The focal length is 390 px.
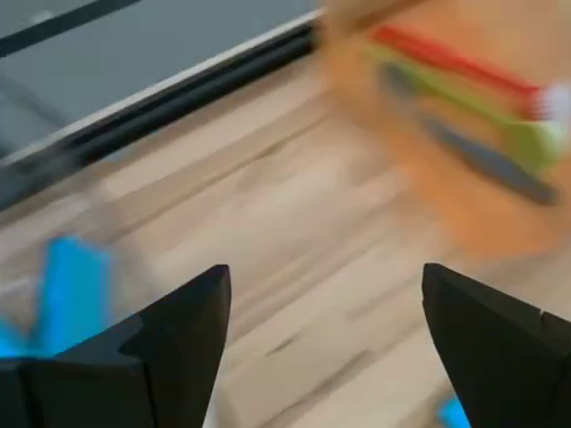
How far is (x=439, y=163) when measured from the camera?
0.338 metres

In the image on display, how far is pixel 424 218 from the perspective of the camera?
321 millimetres

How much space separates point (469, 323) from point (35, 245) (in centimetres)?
30.6

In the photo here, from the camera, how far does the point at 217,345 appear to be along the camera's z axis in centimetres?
9.2

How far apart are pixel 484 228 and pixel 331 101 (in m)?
0.174

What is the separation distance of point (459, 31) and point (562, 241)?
0.226m

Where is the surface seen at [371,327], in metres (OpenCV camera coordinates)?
(0.066, 0.086, 0.290)

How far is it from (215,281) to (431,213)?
0.271 meters

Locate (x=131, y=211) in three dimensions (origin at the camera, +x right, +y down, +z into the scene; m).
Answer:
(-0.120, -0.002, 0.303)

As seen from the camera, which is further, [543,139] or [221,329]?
[543,139]

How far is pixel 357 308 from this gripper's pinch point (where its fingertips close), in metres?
0.197

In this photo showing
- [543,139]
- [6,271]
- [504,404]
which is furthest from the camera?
[543,139]

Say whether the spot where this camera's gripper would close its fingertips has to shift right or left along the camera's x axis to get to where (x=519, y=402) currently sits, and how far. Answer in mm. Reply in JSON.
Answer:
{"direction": "right", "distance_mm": 29}

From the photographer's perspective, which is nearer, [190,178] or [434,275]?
[434,275]

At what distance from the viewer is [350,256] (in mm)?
306

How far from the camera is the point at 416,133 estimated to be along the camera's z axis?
0.344m

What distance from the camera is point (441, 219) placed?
0.322 metres

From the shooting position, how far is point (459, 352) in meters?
0.085

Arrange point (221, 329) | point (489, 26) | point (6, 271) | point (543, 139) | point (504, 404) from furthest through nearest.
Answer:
point (489, 26), point (543, 139), point (6, 271), point (221, 329), point (504, 404)

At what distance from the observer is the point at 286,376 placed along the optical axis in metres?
0.275

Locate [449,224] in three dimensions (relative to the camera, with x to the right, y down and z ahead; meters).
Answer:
(0.138, 0.008, 0.321)

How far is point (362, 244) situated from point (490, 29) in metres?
0.263

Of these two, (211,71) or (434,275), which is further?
(211,71)

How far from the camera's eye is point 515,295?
1.008 ft

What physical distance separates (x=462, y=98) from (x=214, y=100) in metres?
0.220

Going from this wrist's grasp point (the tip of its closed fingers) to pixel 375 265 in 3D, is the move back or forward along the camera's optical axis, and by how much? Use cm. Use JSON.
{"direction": "forward", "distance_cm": 19.6}

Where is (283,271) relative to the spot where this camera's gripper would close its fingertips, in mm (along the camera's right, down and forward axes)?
(-14, 24, 189)
